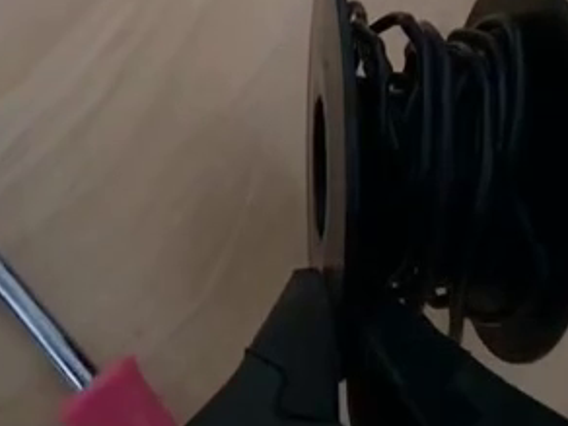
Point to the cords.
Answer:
(442,131)

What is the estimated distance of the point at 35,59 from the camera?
151 millimetres

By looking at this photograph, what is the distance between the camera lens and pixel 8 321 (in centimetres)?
13.2

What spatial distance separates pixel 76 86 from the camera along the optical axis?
0.498 feet

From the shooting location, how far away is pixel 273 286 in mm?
151

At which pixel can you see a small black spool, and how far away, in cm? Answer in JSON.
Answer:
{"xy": [516, 158], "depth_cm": 9.3}

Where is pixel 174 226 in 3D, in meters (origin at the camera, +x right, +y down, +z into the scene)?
(-0.026, 0.003, 0.148)

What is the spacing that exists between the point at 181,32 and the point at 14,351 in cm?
8.8

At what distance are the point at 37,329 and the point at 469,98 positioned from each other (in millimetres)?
94

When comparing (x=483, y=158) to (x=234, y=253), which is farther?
(x=234, y=253)

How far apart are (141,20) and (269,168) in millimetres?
51

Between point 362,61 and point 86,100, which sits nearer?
point 362,61

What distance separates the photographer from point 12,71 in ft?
0.487

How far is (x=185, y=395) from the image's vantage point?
137 millimetres

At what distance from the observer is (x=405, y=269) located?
0.315 ft

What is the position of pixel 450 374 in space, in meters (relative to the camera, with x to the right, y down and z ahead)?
(0.018, 0.018, 0.070)

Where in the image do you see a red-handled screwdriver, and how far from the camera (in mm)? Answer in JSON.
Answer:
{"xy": [0, 279], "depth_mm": 129}

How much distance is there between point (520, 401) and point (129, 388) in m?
0.080

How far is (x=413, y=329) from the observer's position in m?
0.082
